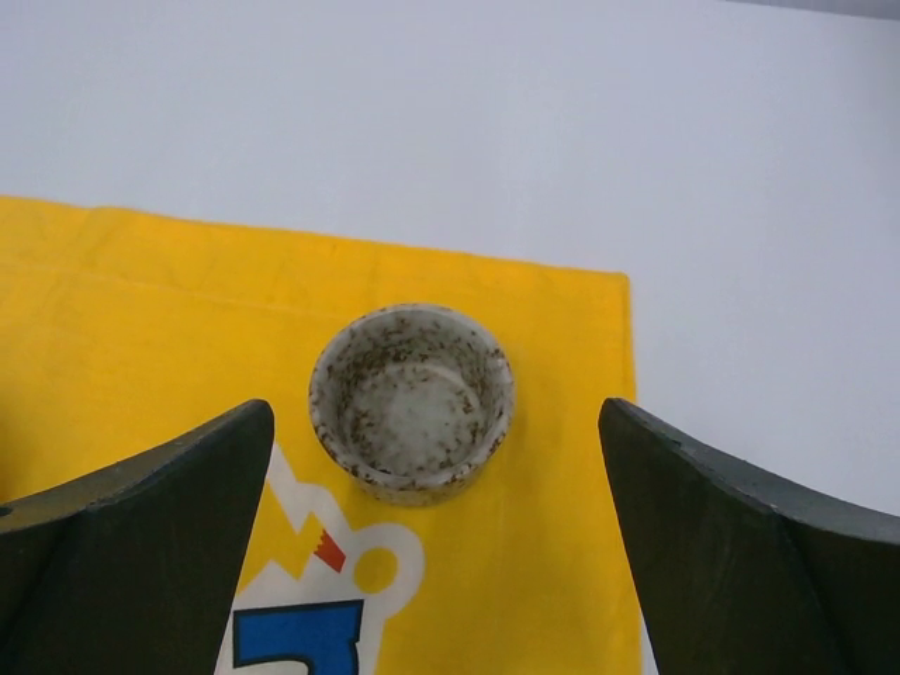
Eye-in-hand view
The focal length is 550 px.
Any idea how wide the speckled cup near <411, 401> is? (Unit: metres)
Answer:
0.072
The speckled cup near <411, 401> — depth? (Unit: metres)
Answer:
0.228
